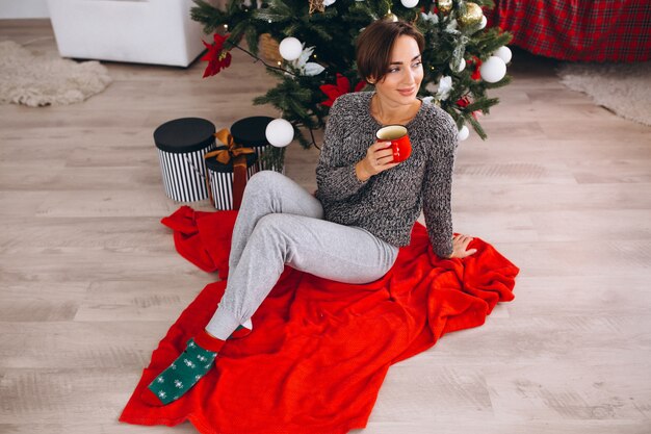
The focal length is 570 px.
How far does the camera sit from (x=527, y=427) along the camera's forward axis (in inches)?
51.9

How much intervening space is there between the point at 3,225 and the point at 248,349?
3.59ft

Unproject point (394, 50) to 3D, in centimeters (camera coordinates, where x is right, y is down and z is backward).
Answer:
(16, -38, -129)

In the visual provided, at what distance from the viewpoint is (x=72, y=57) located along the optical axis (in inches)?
124

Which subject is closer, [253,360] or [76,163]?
[253,360]

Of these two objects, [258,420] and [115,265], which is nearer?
[258,420]

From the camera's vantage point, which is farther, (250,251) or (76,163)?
(76,163)

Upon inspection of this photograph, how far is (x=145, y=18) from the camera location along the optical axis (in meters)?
2.89

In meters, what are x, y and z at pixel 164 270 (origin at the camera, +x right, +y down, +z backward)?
(-0.51, 0.17, -1.79)

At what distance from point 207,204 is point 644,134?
187 centimetres

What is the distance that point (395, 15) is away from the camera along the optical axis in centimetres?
178

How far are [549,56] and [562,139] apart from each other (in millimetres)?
670

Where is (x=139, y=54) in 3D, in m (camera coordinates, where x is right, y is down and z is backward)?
(-1.00, -0.87, -3.04)

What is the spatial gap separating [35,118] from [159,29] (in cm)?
76

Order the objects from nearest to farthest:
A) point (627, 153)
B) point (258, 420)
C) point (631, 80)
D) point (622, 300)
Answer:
point (258, 420), point (622, 300), point (627, 153), point (631, 80)

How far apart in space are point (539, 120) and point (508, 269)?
113 cm

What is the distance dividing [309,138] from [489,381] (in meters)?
1.36

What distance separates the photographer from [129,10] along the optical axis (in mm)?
2889

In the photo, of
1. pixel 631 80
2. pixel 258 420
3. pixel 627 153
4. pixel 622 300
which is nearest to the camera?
pixel 258 420

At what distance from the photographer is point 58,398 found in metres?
1.39

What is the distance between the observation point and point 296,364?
4.69ft

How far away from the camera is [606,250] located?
6.02 feet

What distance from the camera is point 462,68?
1.79 metres
